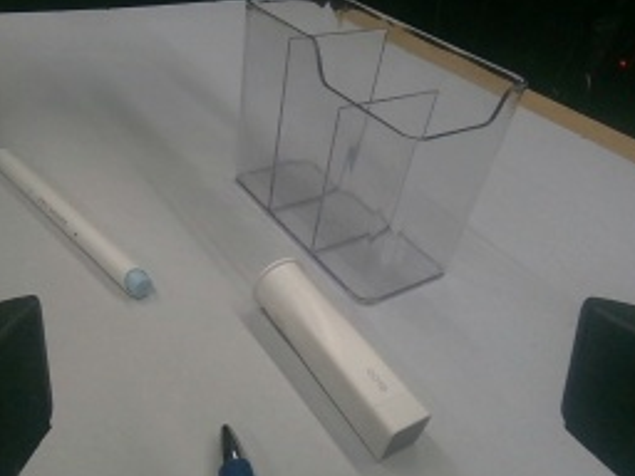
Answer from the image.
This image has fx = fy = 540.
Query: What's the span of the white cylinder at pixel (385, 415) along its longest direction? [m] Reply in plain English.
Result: The estimated length of the white cylinder at pixel (385, 415) is 0.088 metres.
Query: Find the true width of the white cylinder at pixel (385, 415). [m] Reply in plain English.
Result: The width of the white cylinder at pixel (385, 415) is 0.022 metres.
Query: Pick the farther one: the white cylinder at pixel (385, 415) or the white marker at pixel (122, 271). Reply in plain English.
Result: Of the white cylinder at pixel (385, 415) and the white marker at pixel (122, 271), the camera is farther from the white marker.
